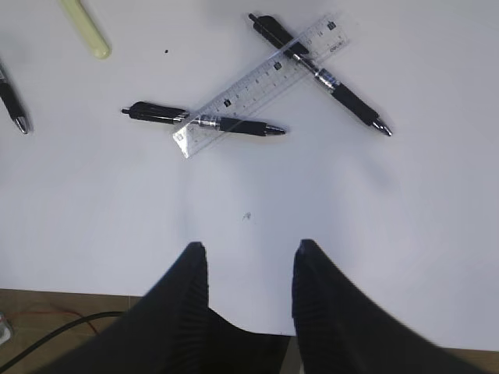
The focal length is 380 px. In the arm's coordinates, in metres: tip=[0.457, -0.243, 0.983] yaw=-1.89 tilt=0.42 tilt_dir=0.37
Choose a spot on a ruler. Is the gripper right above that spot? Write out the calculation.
Ruler: at (265, 74)
Spot straight below the gripper: (308, 179)
Gap right in the picture ≈ -0.035 m
Gap up in the picture ≈ 0.083 m
Picture right, in the arm's axes = (cos(yaw), sin(yaw)) = (cos(-1.89), sin(-1.89)) = (-0.314, -0.949)
Picture up, in the arm's axes = (-sin(yaw), cos(yaw)) = (0.949, -0.314)
Move = gap right · picture right + gap up · picture up = -0.035 · (-0.314, -0.949) + 0.083 · (0.949, -0.314) = (0.090, 0.007) m
Goal = tip + move = (0.457, -0.243) + (0.090, 0.007) = (0.547, -0.236) m
Length of the move = √(0.090² + 0.007²) = 0.090 m
Lined up (within 0.02 m)? 0.090 ≥ 0.02, so no
